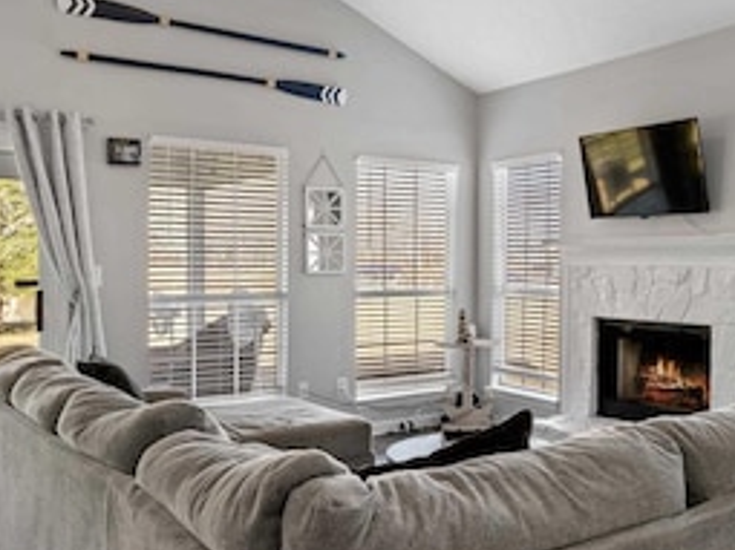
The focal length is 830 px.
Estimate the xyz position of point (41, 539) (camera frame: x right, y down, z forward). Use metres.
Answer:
(-0.90, 0.76, 2.59)

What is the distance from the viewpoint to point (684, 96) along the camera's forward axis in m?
4.63

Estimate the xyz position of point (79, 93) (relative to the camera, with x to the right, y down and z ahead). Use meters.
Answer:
(-1.57, -1.02, 5.11)

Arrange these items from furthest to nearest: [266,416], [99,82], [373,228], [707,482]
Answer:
[373,228] → [99,82] → [266,416] → [707,482]

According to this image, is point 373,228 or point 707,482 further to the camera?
point 373,228

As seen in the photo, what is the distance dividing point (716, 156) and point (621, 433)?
3.17 metres

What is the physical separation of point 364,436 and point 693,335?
82.0 inches

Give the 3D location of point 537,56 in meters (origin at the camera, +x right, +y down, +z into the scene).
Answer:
(1.16, -1.47, 5.48)

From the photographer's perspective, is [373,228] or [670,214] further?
[373,228]

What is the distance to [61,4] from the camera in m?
5.01

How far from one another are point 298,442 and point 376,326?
2382 millimetres

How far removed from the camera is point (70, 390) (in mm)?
2656

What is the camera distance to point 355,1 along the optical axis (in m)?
5.82

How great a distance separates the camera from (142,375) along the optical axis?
5320 millimetres

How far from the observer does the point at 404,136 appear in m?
6.13

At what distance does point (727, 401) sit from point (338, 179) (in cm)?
300

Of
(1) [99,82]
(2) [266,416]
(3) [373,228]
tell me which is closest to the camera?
(2) [266,416]

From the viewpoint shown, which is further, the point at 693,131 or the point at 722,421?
the point at 693,131

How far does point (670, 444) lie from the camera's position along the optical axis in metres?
1.77

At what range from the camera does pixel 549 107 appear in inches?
224

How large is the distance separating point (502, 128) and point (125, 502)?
4.82 m

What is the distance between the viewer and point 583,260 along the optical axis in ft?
17.5

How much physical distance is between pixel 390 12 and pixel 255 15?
894mm
